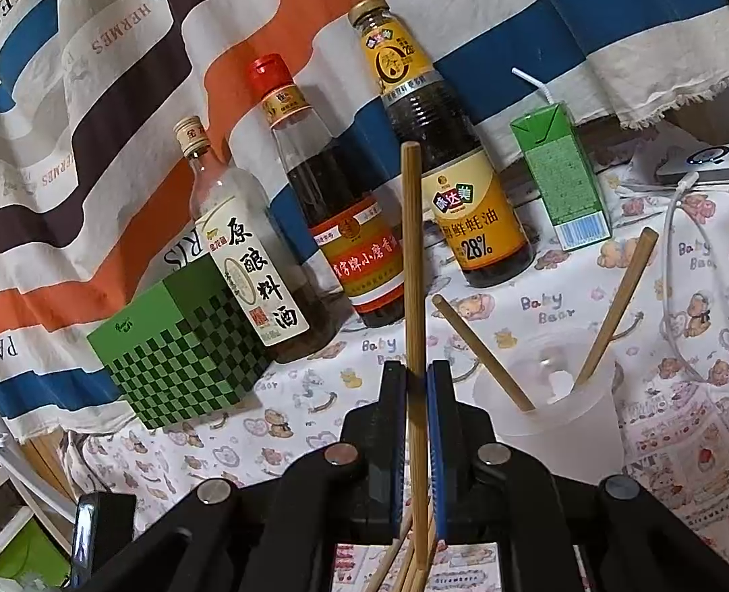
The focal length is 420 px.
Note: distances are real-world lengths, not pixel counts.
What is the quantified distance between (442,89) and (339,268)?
16.8 centimetres

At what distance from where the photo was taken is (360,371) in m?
0.347

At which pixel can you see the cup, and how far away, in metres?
(550, 419), 0.214 metres

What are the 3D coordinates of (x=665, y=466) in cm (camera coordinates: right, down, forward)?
(20.5, 12.7, 21.5)

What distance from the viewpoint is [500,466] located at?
74 millimetres

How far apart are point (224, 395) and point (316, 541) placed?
34.1cm

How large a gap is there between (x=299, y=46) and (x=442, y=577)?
1.478 ft

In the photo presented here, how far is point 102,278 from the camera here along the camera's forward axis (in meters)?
0.460

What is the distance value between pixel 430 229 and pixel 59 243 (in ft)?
1.674

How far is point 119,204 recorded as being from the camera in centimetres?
41.2

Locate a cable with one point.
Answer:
[667, 263]

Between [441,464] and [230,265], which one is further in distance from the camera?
[230,265]

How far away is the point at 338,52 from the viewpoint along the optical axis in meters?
0.300

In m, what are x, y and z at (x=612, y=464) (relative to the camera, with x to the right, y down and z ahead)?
(0.167, 0.122, 0.233)

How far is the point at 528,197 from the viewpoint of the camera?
355mm

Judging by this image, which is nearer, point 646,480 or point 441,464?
point 441,464

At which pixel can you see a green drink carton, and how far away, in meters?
[564, 183], 0.263 meters

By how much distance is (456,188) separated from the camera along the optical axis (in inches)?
11.25

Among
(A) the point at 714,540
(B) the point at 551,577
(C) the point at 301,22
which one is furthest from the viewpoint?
(C) the point at 301,22

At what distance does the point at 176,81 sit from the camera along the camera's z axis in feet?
1.314

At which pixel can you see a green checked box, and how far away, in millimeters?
(186, 351), 361 millimeters
